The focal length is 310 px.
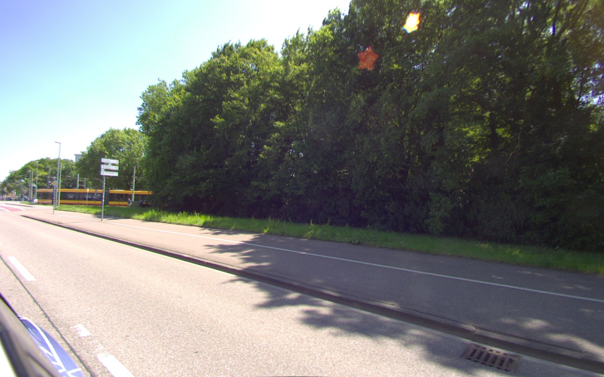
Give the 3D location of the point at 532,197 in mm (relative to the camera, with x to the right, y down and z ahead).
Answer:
(8195, 332, 10923)

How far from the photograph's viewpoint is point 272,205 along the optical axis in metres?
26.4

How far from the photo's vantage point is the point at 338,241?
1064cm

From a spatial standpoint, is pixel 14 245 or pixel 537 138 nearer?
pixel 14 245

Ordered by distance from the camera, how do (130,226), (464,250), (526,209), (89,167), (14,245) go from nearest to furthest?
1. (464,250)
2. (14,245)
3. (526,209)
4. (130,226)
5. (89,167)

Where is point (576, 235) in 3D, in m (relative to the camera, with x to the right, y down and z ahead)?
(9.07, 1.51, 10.20)

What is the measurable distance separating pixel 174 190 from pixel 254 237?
15.7 metres

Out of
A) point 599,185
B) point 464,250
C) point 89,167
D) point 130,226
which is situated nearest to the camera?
point 464,250

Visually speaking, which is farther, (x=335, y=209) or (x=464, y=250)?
(x=335, y=209)

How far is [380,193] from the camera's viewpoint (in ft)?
51.8

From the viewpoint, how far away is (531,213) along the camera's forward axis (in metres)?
11.3

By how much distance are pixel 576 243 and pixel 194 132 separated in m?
27.8

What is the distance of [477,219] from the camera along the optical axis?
13.0 meters

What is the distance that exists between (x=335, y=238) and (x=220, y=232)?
6151 mm

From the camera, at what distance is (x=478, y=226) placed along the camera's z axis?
43.0 feet

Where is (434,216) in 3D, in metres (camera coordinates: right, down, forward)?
(5.72, 1.18, 13.06)

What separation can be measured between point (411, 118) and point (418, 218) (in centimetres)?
462

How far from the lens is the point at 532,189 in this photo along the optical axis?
35.2ft

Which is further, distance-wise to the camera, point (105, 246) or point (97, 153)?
point (97, 153)

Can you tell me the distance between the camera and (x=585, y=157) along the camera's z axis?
10509 mm

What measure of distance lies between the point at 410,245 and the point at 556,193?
517 centimetres

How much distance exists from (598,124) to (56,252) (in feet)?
61.1

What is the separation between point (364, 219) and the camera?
17.9m
